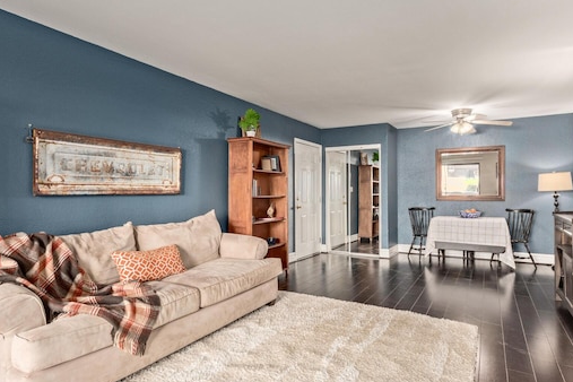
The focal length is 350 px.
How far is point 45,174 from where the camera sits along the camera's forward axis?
9.27 ft

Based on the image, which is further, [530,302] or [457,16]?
[530,302]

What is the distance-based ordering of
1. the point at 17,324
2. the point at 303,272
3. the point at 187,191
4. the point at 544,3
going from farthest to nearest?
1. the point at 303,272
2. the point at 187,191
3. the point at 544,3
4. the point at 17,324

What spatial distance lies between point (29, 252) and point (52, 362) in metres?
0.93

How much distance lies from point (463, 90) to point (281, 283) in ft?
10.8

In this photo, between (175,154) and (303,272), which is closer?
(175,154)

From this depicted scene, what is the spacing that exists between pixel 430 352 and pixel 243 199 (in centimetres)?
268

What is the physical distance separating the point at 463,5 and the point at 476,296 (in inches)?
117

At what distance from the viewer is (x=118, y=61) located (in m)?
3.36

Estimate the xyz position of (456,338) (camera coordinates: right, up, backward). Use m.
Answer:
(1.33, -1.15, -2.71)

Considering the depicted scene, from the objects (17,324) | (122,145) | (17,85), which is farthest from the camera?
(122,145)

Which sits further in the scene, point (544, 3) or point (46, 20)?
point (46, 20)

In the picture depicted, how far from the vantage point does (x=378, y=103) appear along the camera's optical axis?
491cm

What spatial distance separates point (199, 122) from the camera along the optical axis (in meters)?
4.22

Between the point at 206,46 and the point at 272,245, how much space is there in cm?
263

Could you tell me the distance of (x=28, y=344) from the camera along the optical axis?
1.78 m

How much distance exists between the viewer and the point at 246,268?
3.28 m

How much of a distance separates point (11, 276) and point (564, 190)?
6.51 meters

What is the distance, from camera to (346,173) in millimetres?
7609

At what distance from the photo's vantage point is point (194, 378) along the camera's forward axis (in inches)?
88.3

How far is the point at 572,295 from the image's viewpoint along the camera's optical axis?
2.97 meters

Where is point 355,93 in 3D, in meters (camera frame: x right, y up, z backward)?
(0.88, 1.25, -4.45)

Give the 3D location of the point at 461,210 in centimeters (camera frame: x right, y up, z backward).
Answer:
(306, -34, -601)
